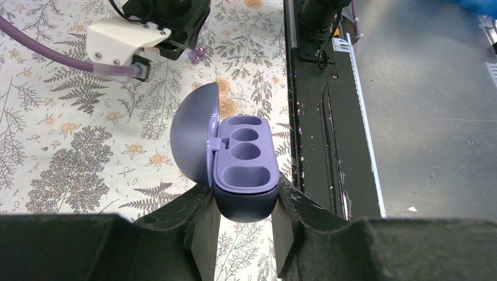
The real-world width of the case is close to 57 mm.
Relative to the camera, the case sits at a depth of 111 mm.
